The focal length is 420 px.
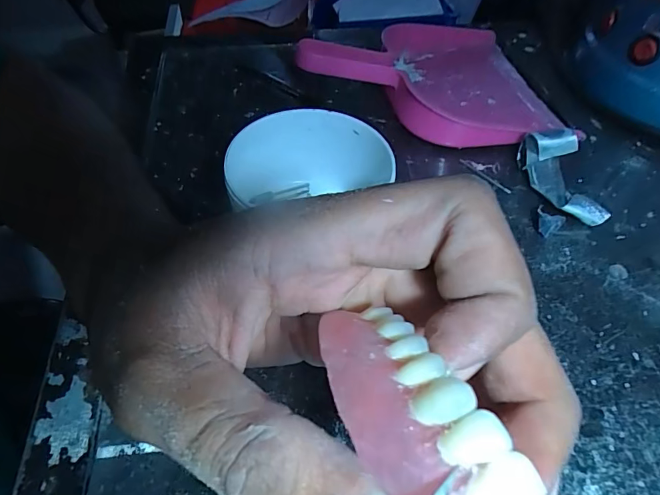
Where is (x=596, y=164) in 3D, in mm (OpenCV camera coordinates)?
(193, -62, 328)

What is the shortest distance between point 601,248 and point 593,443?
0.411 ft

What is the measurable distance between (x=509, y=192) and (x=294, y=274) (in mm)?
251

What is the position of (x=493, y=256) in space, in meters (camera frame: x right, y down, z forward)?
(0.033, 0.002, 0.089)

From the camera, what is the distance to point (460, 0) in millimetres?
496

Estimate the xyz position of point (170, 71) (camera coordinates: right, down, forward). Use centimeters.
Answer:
(-15.6, -17.0, 38.6)

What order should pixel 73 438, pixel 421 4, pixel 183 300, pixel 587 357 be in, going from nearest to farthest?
pixel 183 300 → pixel 73 438 → pixel 587 357 → pixel 421 4

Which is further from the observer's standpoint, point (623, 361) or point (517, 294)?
point (623, 361)

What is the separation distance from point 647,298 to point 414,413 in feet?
0.812

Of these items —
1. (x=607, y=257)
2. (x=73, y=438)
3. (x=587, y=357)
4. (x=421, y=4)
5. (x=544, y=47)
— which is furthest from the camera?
(x=421, y=4)

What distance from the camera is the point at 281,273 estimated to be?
9.4 cm

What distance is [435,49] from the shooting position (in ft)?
1.332

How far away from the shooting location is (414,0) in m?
0.486

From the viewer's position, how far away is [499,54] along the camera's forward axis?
405 millimetres

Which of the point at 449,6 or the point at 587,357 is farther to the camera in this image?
the point at 449,6

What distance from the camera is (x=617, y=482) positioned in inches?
7.90

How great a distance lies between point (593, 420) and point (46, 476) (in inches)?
10.20

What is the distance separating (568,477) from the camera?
20.0 cm

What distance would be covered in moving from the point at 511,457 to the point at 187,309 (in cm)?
7.3

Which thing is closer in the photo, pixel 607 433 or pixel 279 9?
pixel 607 433

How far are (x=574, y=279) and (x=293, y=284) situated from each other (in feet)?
0.748

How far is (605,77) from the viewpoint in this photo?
1.158ft

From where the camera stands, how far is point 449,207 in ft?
0.296
